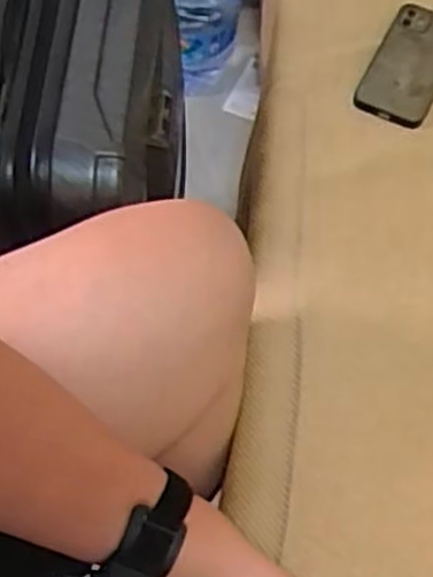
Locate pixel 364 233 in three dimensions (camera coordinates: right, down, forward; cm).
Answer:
(13.5, -4.8, 78.0)

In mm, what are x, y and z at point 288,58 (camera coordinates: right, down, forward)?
(72, -232, 881)

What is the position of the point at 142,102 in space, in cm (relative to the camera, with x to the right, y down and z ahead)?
(-6.6, -16.2, 74.8)

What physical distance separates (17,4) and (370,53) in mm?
351

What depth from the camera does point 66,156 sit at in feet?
2.280

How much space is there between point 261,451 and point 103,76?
35.1cm

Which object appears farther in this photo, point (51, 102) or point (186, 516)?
point (51, 102)

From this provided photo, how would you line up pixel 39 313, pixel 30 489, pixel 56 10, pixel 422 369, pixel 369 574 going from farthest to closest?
pixel 56 10 → pixel 422 369 → pixel 369 574 → pixel 39 313 → pixel 30 489

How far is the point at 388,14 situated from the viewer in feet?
2.971

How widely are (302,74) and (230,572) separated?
0.534m

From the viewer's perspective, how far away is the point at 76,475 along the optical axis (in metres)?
0.472

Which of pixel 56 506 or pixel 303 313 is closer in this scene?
pixel 56 506

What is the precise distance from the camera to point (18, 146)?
706 mm

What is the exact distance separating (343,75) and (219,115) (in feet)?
1.821

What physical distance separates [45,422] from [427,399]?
14.30 inches

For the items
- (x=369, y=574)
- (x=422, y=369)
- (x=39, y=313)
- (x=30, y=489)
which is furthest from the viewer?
(x=422, y=369)

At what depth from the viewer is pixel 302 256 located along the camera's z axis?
0.772 m

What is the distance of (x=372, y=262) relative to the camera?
0.762 metres

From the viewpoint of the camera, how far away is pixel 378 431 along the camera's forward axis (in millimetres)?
686

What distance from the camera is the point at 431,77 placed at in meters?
0.864

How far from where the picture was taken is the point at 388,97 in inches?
33.71

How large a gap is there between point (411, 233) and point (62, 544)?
1.464 feet

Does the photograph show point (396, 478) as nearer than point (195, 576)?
No
